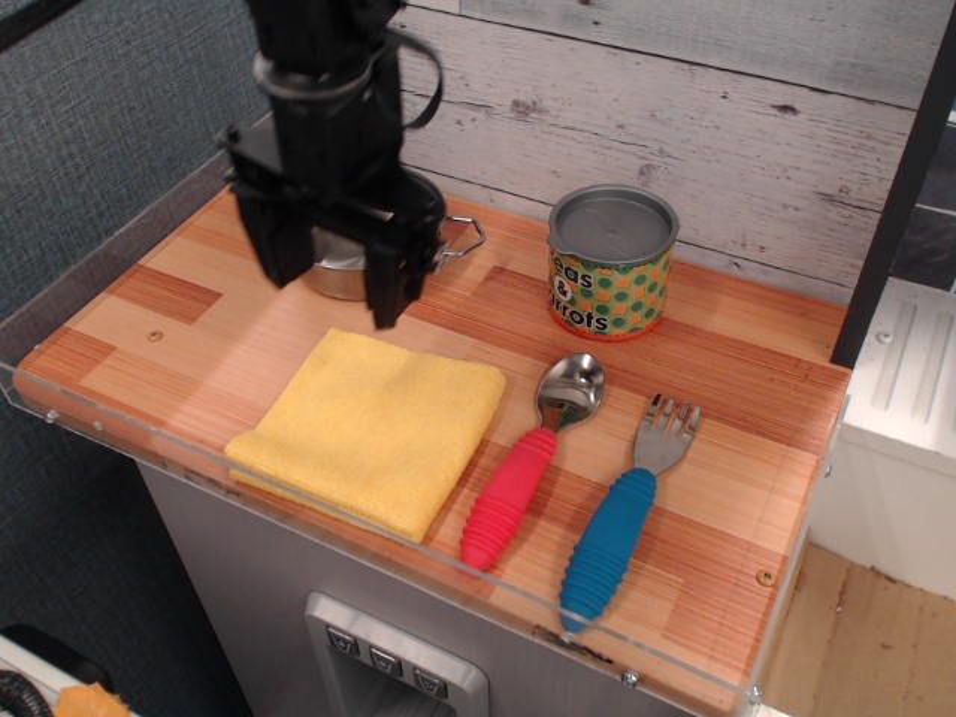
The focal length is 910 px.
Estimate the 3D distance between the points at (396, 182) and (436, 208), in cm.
2.2
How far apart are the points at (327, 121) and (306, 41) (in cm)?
2.9
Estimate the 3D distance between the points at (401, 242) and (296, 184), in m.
0.046
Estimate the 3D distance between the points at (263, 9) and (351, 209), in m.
0.089
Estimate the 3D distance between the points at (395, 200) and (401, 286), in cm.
3.6
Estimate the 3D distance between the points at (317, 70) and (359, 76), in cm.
1.5
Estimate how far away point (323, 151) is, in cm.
32.8
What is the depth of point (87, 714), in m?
0.255
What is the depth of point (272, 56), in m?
0.308
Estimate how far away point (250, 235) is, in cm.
38.2
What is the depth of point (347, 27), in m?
0.303
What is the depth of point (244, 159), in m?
0.360
